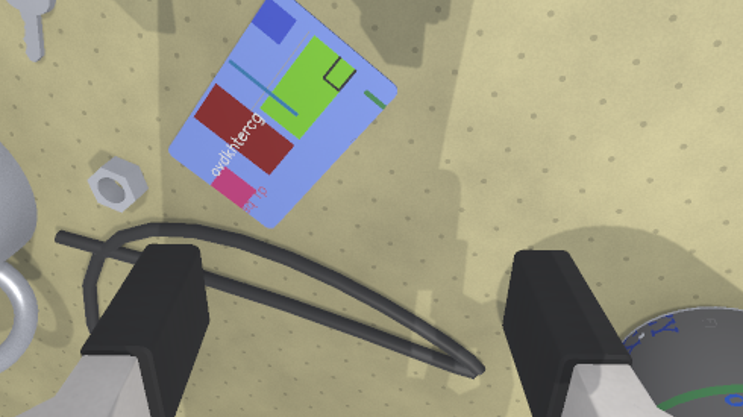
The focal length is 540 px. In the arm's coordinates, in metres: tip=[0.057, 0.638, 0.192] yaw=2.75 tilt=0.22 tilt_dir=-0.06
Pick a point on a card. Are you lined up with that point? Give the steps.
Card: at (279, 111)
Where the gripper would land: (414, 108)
Error right in the picture ~ -0.049 m
Error up in the picture ~ -0.007 m
Picture right, in the arm's axes = (cos(yaw), sin(yaw)) = (cos(2.75), sin(2.75)) = (-0.924, 0.382)
Picture up, in the arm's axes = (-sin(yaw), cos(yaw)) = (-0.382, -0.924)
Move = error right * picture right + error up * picture up = -0.049 * (-0.924, 0.382) + (-0.007) * (-0.382, -0.924) = (0.048, -0.012) m
New position = tip + move = (0.057, 0.638) + (0.048, -0.012) = (0.105, 0.626) m
Distance to move = sqrt(0.048**2 + (-0.012)**2) = 0.049 m
Lined up (within 0.02 m)? 0.049 >= 0.02, so no
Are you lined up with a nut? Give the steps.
Nut: at (112, 190)
Where the gripper would land: (414, 108)
Error right in the picture ~ -0.126 m
Error up in the picture ~ -0.051 m
Picture right, in the arm's axes = (cos(yaw), sin(yaw)) = (cos(2.75), sin(2.75)) = (-0.924, 0.382)
Picture up, in the arm's axes = (-sin(yaw), cos(yaw)) = (-0.382, -0.924)
Move = error right * picture right + error up * picture up = -0.126 * (-0.924, 0.382) + (-0.051) * (-0.382, -0.924) = (0.136, -0.001) m
New position = tip + move = (0.057, 0.638) + (0.136, -0.001) = (0.193, 0.637) m
Distance to move = sqrt(0.136**2 + (-0.001)**2) = 0.136 m
Lined up (within 0.02 m)? 0.136 >= 0.02, so no
